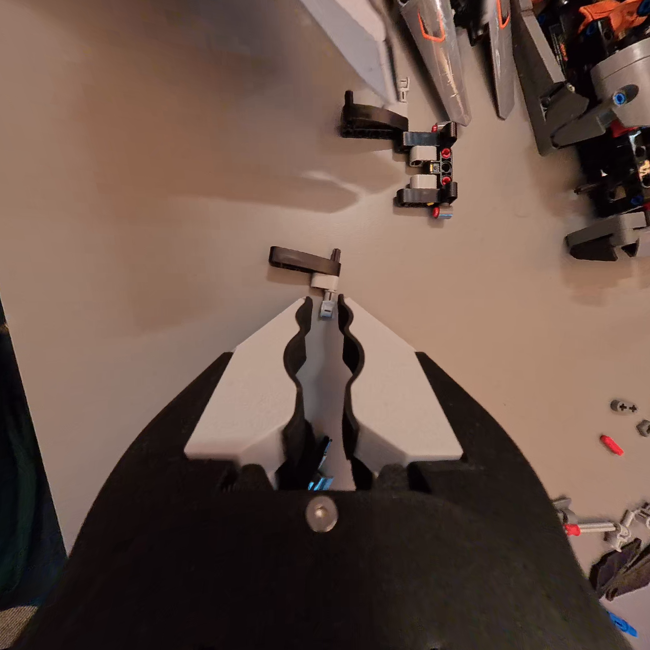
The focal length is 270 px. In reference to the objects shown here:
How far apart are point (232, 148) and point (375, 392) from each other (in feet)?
0.51

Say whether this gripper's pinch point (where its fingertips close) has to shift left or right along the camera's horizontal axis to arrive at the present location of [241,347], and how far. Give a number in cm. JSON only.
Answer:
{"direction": "left", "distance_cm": 3.0}

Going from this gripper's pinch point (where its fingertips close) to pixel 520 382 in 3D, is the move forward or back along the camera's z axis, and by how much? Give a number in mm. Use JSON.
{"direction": "forward", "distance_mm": 20}

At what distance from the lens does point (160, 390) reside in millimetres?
149

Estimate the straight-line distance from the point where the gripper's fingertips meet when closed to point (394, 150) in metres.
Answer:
0.10

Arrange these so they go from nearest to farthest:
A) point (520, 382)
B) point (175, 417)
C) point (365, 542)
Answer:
point (365, 542), point (175, 417), point (520, 382)

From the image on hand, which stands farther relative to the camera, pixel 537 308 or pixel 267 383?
pixel 537 308

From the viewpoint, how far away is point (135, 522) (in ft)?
0.17

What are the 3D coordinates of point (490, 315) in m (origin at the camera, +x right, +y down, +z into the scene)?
(0.103, -0.006, 0.170)

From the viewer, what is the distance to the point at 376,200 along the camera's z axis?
0.16m

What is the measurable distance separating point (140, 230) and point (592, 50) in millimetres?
269

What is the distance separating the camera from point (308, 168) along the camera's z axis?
0.516 ft

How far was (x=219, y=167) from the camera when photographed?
0.499 ft

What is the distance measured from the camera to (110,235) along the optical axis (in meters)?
0.15

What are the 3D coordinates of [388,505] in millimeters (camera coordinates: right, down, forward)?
(12, 34, 51)

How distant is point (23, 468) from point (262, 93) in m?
0.29

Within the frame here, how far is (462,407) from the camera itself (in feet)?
0.24

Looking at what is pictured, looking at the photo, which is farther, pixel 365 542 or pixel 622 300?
pixel 622 300

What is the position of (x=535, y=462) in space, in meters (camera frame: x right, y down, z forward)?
(0.133, 0.087, 0.173)

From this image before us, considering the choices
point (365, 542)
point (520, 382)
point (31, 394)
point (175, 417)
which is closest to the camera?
point (365, 542)

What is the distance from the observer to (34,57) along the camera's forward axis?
14.1 cm

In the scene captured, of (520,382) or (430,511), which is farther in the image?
(520,382)

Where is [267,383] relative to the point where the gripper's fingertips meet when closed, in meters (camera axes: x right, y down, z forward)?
(-0.018, 0.032, -0.071)

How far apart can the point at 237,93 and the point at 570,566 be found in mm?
221

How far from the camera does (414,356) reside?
0.304 feet

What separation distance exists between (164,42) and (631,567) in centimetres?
42.3

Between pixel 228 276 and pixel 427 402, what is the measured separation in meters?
0.12
